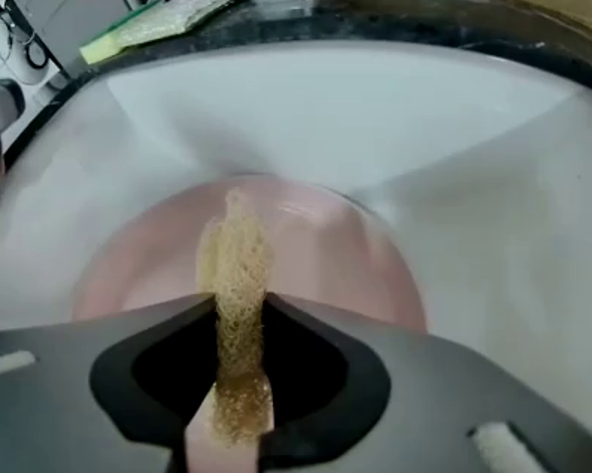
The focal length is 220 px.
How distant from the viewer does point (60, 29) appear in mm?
225

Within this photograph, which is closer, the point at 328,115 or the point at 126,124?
the point at 328,115

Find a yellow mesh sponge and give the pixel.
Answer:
(237, 279)

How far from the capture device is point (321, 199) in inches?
7.67

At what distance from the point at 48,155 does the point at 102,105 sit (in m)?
0.084

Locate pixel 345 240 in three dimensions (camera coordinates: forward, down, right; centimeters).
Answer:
(18.9, 0.4, 4.0)

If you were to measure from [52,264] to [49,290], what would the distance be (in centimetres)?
2.6

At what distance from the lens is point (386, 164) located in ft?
0.513

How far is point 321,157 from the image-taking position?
0.559ft

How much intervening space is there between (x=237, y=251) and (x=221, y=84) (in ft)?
0.420

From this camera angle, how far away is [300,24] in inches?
3.29

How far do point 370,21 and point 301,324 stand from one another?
132 mm

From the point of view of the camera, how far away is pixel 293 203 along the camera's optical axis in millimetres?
203

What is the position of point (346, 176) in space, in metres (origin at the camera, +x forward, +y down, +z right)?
(0.178, -0.046, 0.042)

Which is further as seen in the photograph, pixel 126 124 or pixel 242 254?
pixel 126 124

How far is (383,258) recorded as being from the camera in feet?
0.569

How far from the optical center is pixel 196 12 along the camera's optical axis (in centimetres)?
8.8

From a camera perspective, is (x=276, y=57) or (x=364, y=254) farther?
(x=364, y=254)
